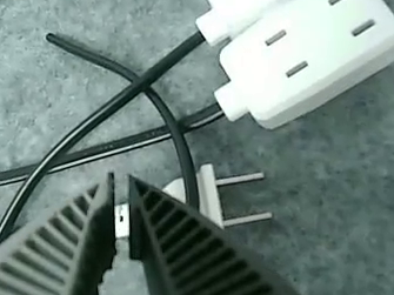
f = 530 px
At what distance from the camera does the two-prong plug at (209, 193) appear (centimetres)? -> 14.0 cm
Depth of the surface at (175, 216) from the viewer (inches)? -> 4.3 in
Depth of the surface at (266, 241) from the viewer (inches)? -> 5.7 in
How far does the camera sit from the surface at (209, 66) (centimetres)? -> 15.6 cm
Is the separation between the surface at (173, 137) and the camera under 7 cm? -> no
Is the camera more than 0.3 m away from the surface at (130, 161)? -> no
